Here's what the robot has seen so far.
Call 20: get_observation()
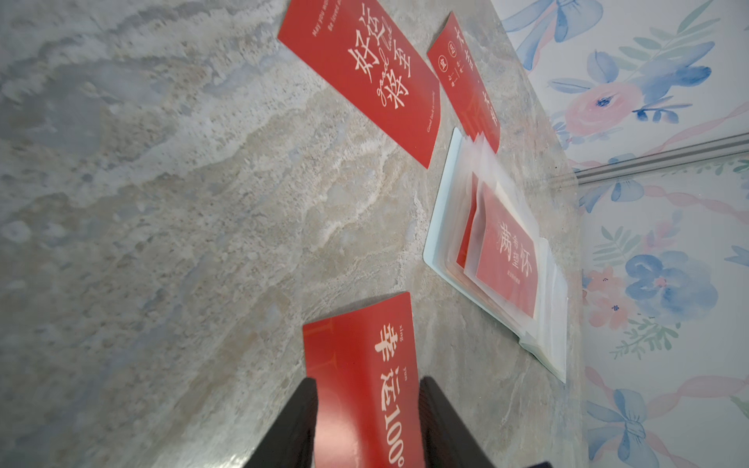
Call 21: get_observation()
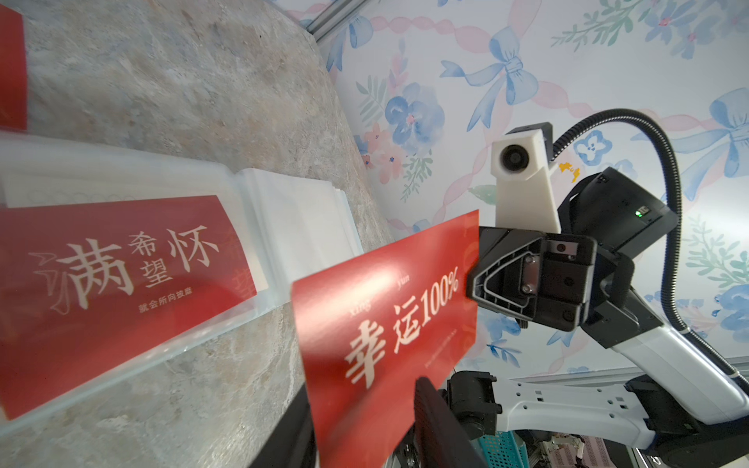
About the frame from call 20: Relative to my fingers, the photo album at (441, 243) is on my right.
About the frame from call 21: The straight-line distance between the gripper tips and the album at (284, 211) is twenty-six centimetres.
